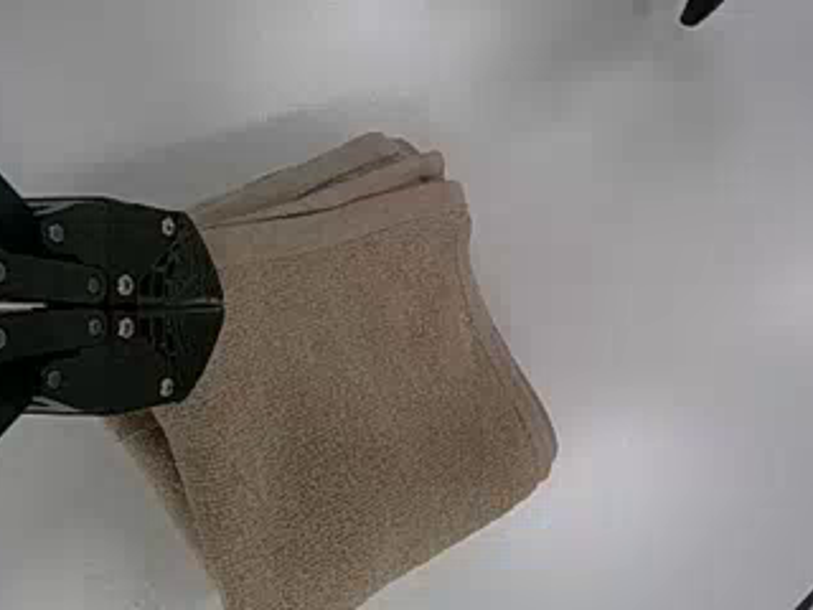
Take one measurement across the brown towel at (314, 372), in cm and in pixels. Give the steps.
Actual size ≈ 18.0 cm
Edges: (236, 193), (402, 573)
Size in pixels = √((402 − 236)² + (573 − 193)²) = 415 px
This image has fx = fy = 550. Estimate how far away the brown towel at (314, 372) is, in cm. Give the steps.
Distance = focal length × actual size / size in pixels = 550 × 18.0 / 415 = 23.9 cm
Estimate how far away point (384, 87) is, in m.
0.293
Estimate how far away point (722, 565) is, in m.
0.400
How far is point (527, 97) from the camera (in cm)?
33.0
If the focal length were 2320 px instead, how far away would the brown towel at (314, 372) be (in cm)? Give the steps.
Distance = focal length × actual size / size in pixels = 2320 × 18.0 / 415 = 100.6 cm
